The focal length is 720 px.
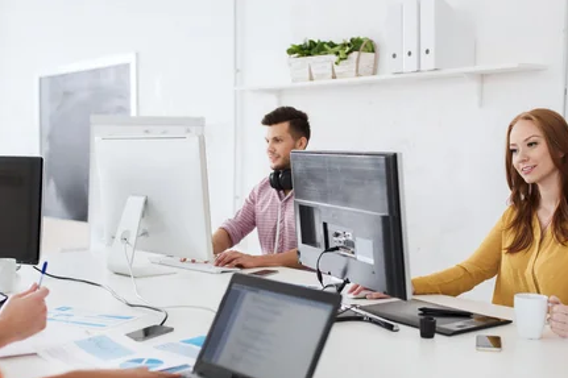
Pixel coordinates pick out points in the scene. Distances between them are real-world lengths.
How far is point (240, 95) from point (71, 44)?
2106 mm

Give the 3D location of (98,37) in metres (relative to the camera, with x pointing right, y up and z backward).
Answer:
(-1.40, 1.14, -5.53)

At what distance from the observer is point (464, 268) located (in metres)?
2.24

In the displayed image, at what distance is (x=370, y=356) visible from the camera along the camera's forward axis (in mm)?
1502

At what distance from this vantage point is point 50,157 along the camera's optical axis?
20.1ft

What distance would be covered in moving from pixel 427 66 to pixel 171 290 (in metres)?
1.56

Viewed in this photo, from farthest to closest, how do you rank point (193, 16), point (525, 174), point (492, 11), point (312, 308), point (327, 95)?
point (193, 16) > point (327, 95) > point (492, 11) > point (525, 174) > point (312, 308)

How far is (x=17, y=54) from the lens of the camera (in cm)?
656

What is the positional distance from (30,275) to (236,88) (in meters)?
2.03

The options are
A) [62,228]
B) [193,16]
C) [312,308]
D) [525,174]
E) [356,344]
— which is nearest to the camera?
[312,308]

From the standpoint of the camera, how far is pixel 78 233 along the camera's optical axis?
5779mm

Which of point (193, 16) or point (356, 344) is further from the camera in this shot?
point (193, 16)

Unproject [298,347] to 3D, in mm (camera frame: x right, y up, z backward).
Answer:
(23, -256, -1157)

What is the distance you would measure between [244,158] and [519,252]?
8.15ft

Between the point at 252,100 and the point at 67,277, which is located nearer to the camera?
the point at 67,277

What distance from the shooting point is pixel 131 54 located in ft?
17.0

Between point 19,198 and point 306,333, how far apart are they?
1391 mm

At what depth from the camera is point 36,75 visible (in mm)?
6297

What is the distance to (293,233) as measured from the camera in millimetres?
3126

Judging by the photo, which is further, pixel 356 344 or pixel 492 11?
pixel 492 11

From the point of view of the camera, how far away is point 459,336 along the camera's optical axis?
1.65m

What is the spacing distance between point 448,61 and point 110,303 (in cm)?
184

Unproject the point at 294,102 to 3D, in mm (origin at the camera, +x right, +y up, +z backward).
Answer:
(60, 487, -4069)
